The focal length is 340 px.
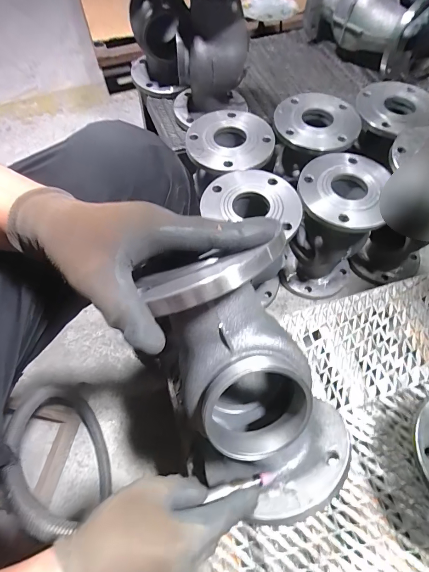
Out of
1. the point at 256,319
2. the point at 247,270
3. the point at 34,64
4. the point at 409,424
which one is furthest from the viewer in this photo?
the point at 34,64

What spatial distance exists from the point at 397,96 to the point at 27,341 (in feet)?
2.801

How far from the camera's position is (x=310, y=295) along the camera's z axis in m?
0.798

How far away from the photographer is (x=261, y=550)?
1.392 ft

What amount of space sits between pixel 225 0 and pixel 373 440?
0.753 metres

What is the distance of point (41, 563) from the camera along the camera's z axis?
247 millimetres

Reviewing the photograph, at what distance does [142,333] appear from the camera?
0.238m

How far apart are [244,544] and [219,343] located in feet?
0.982

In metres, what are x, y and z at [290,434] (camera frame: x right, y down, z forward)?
(0.075, 0.145, 0.327)

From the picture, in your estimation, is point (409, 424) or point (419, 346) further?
point (419, 346)

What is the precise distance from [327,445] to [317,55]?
101.9cm

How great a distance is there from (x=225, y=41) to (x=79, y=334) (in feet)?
2.230

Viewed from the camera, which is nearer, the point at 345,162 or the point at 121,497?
the point at 121,497

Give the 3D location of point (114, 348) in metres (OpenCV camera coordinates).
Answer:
(-0.225, 0.141, 0.753)

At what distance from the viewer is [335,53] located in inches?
36.79

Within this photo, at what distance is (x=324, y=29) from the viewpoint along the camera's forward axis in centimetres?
98.2

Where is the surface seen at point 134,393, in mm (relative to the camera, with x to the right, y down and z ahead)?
(-168, 226, 705)

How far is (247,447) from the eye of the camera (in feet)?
1.068

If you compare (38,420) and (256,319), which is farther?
(38,420)

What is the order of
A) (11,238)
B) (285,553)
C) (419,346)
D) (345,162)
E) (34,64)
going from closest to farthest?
(11,238) → (285,553) → (419,346) → (345,162) → (34,64)

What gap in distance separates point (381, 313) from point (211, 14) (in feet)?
2.028

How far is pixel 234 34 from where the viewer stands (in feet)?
2.029

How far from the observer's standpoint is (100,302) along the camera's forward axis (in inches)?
9.37
